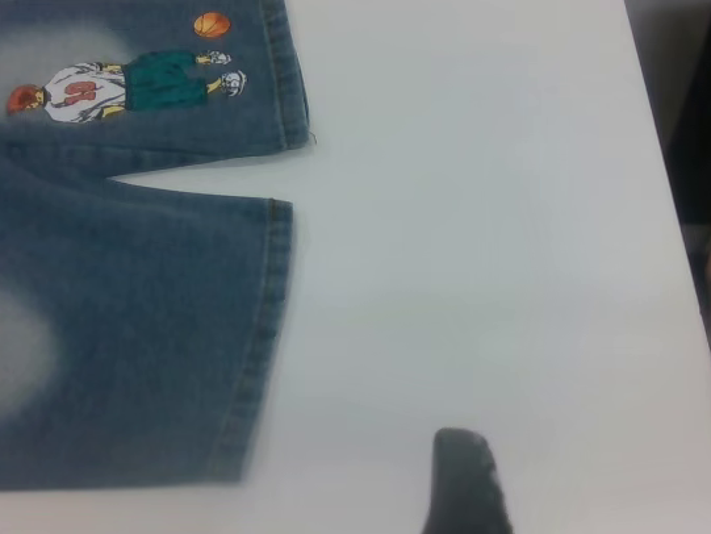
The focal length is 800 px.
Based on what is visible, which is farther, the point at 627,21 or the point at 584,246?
the point at 627,21

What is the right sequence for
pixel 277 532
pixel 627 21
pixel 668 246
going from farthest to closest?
1. pixel 627 21
2. pixel 668 246
3. pixel 277 532

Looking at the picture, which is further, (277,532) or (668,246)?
(668,246)

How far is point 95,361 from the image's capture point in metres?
0.457

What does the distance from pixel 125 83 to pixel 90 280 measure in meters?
0.175

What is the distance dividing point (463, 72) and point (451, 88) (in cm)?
1.9

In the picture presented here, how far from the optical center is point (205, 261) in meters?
0.493

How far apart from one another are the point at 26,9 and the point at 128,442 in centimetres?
38.6

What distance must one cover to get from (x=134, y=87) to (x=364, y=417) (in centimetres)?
30.8

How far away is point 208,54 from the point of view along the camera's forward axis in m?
0.602

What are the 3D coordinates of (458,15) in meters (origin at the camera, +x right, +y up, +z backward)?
(0.079, 0.195, -0.624)

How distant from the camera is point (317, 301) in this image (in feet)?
1.564

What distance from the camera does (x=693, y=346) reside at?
0.457 m

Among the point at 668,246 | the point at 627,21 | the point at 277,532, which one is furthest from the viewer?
the point at 627,21

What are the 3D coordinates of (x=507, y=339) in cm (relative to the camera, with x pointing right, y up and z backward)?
(8.7, -4.2, -46.0)

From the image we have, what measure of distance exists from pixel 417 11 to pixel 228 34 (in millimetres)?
148

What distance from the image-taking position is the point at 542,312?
470 mm

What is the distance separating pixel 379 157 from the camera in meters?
0.541

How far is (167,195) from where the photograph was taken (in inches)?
20.64

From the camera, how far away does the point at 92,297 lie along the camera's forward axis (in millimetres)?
477

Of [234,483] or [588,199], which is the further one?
[588,199]

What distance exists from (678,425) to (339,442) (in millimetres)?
180

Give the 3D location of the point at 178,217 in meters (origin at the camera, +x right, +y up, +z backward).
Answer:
(-0.114, 0.032, -0.513)
